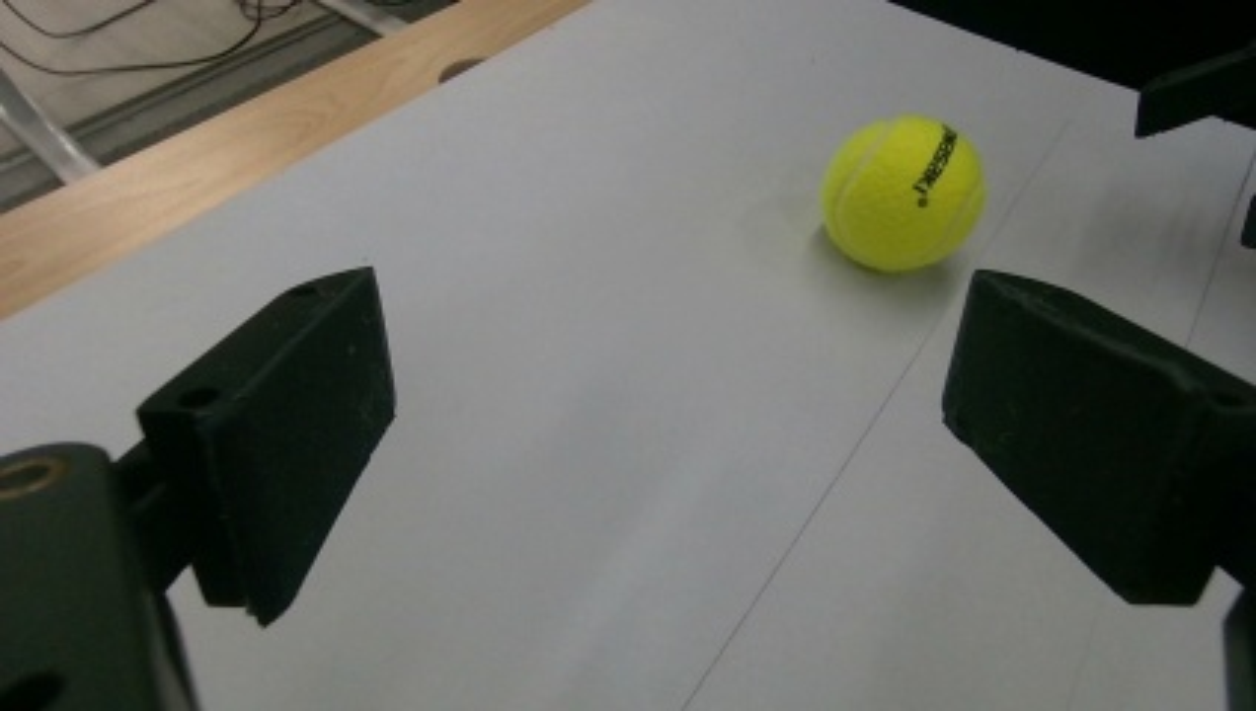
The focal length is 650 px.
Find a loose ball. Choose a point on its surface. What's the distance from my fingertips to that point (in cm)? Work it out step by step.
Where the fingertips would meet: pixel (655, 327), depth ≈ 10.8 cm
Loose ball: pixel (902, 194), depth ≈ 25.7 cm
Forward = object depth - fingertip depth = 25.7 - 10.8 = 14.9 cm
Right of the fingertips ≈ 10.5 cm
Down from the fingertips ≈ -6.0 cm
Straight-line distance = √(forward² + right² + down²) = √(14.9² + 10.5² + (-6.0)²) = 19.2 cm
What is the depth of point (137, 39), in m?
1.579
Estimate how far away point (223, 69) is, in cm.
153.3
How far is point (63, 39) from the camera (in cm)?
154.9
